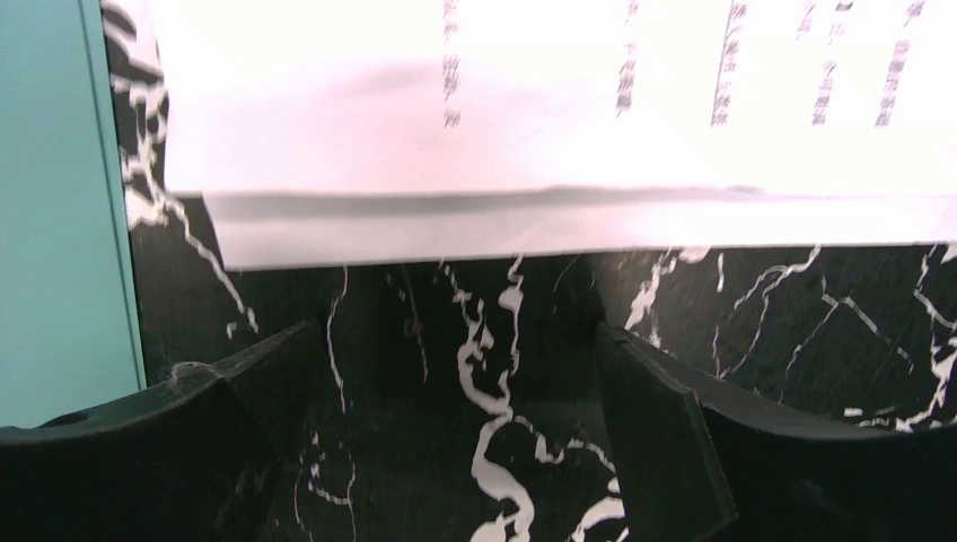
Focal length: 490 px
Say how far the tool tip is from the paper at pixel (x=374, y=96). Use inches. The gap is 2.8 inches.
